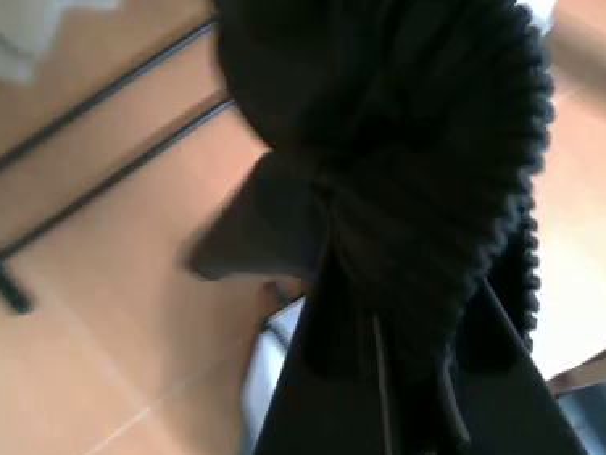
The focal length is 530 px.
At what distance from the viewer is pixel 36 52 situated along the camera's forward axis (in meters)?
1.18

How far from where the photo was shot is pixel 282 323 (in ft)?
3.15

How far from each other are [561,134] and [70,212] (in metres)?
1.18

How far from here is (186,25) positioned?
48.30 inches

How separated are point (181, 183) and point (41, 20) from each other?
430 millimetres

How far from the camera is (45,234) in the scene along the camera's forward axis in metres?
1.20

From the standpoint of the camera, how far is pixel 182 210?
4.001 feet

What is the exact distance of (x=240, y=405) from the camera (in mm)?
1202

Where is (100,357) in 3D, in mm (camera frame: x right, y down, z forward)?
(-444, 288, 1197)

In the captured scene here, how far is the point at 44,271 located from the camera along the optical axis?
1197 millimetres

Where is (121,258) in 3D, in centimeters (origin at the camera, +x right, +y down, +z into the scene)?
(-40.0, 7.0, 120.9)

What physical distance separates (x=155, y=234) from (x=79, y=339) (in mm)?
282

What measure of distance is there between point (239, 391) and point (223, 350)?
0.10m

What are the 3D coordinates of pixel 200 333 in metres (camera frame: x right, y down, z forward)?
(-0.229, 0.240, 1.212)

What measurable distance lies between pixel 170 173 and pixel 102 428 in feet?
1.92

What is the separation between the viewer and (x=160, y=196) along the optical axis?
1217 millimetres

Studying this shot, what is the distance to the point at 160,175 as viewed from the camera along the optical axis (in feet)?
4.00

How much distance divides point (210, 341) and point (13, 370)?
0.42 m
